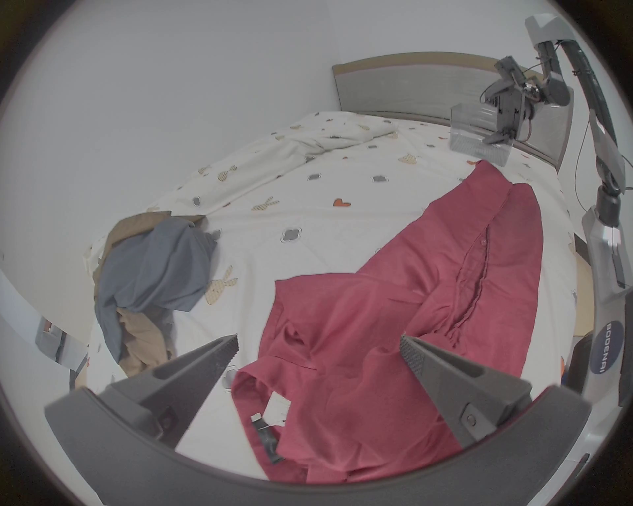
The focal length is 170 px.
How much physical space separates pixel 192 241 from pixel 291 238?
20.7 cm

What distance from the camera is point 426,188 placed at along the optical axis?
338 mm

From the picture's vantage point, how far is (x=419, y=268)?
20.4 centimetres

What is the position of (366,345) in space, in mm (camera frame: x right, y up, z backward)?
(48, -89, -150)

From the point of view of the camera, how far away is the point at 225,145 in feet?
2.607

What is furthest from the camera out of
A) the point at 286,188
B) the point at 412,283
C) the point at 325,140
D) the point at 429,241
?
the point at 325,140

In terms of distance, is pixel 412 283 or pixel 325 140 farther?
pixel 325 140

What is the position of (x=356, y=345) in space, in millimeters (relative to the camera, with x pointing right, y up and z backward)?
(39, -89, -152)

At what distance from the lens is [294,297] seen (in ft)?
0.655

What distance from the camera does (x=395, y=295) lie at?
17.3 centimetres

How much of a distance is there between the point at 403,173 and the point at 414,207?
151mm

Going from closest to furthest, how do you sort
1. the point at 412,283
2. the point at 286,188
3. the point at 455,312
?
the point at 455,312 → the point at 412,283 → the point at 286,188

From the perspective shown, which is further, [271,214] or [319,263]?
[271,214]

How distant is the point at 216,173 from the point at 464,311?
78.4 cm

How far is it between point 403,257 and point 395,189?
21.2 cm

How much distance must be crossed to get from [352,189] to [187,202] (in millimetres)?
616

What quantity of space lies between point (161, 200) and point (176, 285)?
64.3 cm

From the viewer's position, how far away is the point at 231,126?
762 mm

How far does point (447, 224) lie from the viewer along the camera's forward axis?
0.228 metres

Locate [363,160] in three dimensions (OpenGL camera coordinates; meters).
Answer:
(0.148, 0.294, -0.491)

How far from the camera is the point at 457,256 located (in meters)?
0.192

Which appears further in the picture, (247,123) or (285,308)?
(247,123)

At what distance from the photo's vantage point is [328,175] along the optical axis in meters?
0.475
